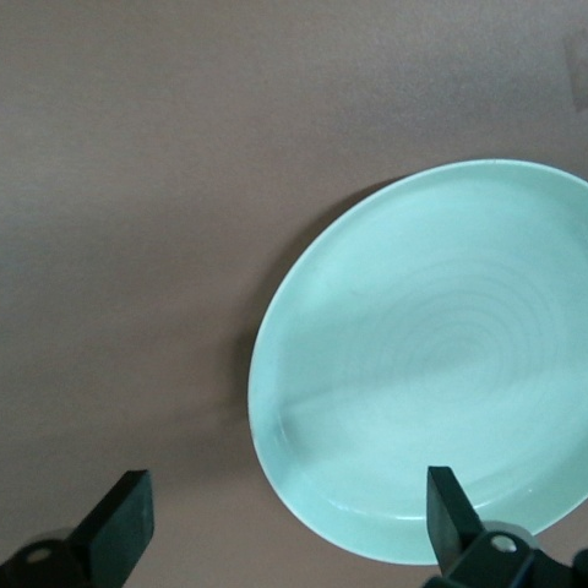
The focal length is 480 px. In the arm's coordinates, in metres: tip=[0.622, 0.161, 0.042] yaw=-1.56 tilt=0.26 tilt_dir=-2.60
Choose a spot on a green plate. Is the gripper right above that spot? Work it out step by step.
Green plate: pixel (471, 325)
Spot straight below the gripper: (283, 410)
Error right in the picture ≈ 0.085 m
Error up in the picture ≈ 0.032 m
Picture right, in the arm's axes = (cos(yaw), sin(yaw)) = (cos(-1.56), sin(-1.56)) = (0.011, -1.000)
Picture up, in the arm's axes = (-sin(yaw), cos(yaw)) = (1.000, 0.011)
Move = error right · picture right + error up · picture up = 0.085 · (0.011, -1.000) + 0.032 · (1.000, 0.011) = (0.033, -0.085) m
Target = tip + move = (0.622, 0.161) + (0.033, -0.085) = (0.655, 0.076) m
Distance to move = √(0.033² + (-0.085)²) = 0.091 m
Lined up (within 0.02 m)? 0.091 ≥ 0.02, so no
